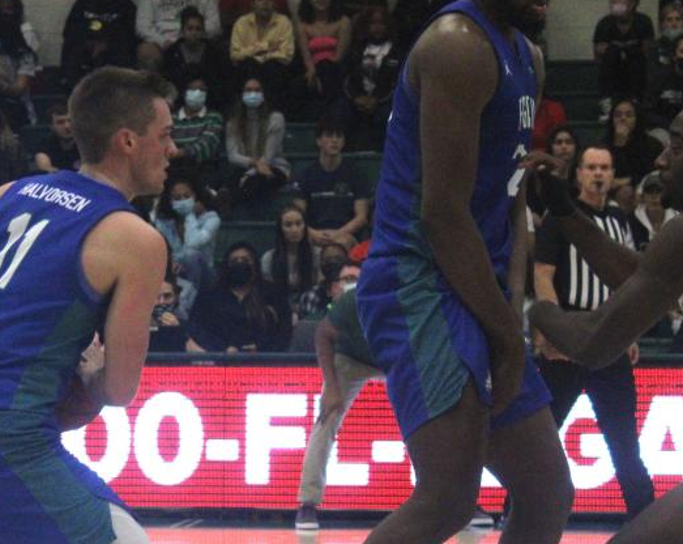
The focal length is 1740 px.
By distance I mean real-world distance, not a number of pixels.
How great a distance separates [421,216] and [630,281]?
1.60ft

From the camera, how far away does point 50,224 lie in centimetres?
364

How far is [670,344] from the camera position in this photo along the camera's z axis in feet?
35.6

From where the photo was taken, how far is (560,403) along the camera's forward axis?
690cm

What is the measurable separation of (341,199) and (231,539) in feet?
12.9

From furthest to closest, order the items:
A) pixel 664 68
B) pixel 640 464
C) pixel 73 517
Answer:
pixel 664 68 → pixel 640 464 → pixel 73 517

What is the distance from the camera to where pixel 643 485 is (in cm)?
644

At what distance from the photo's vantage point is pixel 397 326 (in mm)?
3882

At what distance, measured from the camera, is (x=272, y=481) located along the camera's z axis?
951 cm

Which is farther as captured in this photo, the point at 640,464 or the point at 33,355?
the point at 640,464

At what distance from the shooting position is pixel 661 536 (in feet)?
11.8

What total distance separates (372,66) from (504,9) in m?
9.41

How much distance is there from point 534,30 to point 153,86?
87 centimetres

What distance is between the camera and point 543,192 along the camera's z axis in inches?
152

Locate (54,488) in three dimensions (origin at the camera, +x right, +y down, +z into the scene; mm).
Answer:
(-583, 438, 3505)

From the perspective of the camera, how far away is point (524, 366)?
153 inches

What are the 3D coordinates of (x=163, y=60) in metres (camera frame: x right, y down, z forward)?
(-1.38, -1.64, 13.51)

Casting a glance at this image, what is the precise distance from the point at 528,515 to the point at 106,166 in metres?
1.24

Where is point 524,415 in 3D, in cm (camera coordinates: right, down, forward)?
(42, 33, 395)

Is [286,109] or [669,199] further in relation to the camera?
[286,109]

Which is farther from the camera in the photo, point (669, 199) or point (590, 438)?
point (590, 438)

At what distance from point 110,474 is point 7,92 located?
5122mm

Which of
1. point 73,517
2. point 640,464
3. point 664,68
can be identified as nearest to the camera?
point 73,517
